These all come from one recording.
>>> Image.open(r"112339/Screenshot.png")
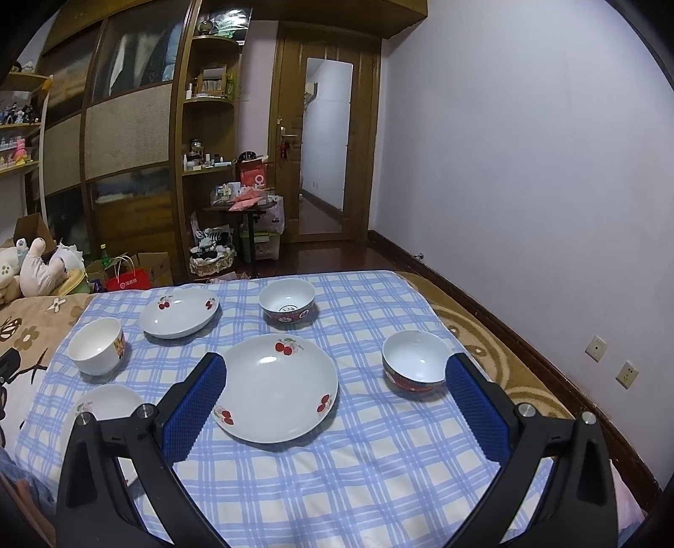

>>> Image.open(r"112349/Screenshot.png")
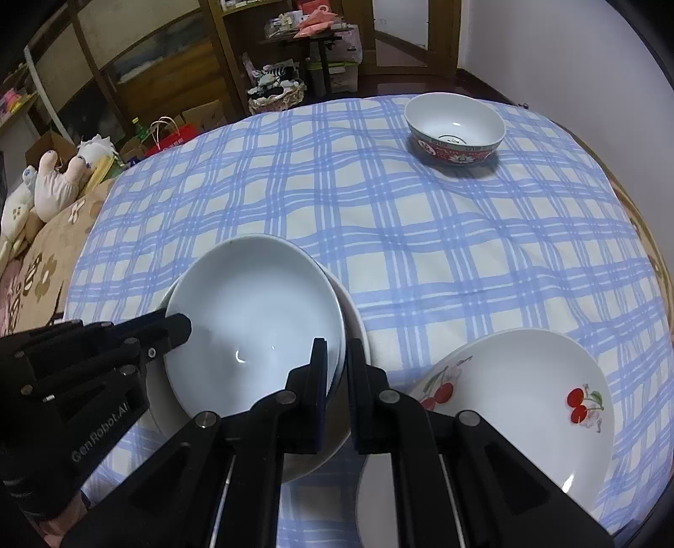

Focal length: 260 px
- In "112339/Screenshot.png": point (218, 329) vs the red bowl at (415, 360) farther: point (218, 329)
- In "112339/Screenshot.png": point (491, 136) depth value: 101.1 centimeters
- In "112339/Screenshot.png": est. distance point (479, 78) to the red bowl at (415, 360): 150.6 centimeters
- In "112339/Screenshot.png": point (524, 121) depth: 79.7 centimeters
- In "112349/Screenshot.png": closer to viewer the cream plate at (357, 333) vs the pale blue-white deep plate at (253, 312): the cream plate
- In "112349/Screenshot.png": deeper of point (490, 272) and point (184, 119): point (184, 119)
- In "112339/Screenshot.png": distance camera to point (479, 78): 93.8 centimeters
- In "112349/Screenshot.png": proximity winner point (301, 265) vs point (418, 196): point (301, 265)
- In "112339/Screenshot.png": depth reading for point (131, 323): 44.2 centimeters
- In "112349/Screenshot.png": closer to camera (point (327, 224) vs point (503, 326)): point (503, 326)
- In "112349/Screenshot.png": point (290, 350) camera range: 15.1 centimeters
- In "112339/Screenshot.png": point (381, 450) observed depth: 25.9 centimeters
